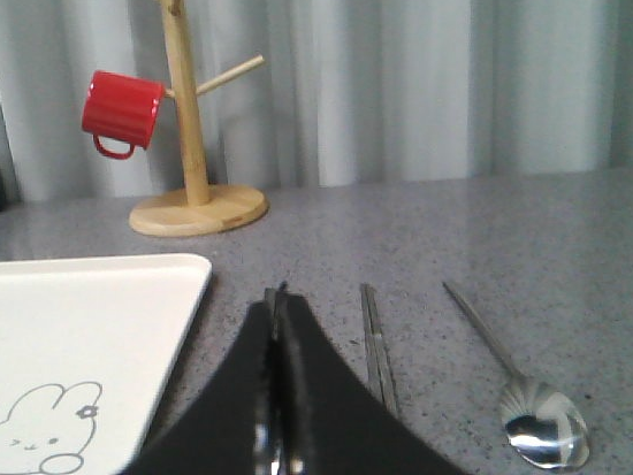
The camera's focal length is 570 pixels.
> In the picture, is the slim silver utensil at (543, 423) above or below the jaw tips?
below
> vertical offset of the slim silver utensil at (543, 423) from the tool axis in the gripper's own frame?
13 centimetres down
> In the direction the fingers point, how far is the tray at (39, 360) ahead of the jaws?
roughly 20 centimetres
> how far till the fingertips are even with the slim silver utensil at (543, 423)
roughly 11 centimetres
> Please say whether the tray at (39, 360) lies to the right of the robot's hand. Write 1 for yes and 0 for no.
0
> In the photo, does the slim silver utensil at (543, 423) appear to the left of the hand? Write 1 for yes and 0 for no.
0
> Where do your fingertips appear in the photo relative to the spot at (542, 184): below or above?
below
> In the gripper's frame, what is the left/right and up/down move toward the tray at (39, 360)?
15 centimetres left and 16 centimetres down
